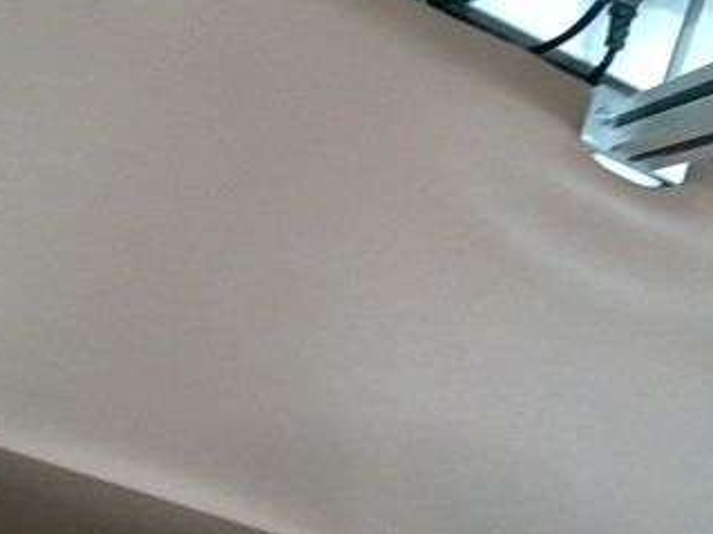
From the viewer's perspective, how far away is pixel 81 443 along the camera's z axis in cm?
49.3

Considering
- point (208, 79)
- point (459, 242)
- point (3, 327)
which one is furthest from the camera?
point (459, 242)

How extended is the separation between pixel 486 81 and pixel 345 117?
0.325ft

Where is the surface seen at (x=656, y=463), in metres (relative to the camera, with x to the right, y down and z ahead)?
(0.204, 0.135, 0.598)

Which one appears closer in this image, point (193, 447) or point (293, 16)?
point (193, 447)

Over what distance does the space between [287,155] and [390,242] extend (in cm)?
8.5

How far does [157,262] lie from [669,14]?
39.3cm

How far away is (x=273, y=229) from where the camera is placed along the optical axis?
0.53m

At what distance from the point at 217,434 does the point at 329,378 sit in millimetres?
77

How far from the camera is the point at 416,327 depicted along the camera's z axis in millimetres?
555

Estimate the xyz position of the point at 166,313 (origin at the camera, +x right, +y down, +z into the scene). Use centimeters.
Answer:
(-11.4, 2.8, 51.1)

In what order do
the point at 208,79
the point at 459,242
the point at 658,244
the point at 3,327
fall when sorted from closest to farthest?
1. the point at 3,327
2. the point at 208,79
3. the point at 459,242
4. the point at 658,244

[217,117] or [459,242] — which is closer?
[217,117]

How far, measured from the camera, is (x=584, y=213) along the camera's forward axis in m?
0.59

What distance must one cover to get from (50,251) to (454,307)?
9.96 inches

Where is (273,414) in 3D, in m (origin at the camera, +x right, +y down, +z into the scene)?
(-0.051, 0.091, 0.526)

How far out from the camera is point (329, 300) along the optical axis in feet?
1.77

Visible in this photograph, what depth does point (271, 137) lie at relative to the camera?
53.6 cm

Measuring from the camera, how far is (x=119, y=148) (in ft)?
1.67

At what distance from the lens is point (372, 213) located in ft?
1.81

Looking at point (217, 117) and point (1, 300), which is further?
point (217, 117)

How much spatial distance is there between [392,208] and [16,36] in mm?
247

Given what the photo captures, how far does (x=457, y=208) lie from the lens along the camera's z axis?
0.57m
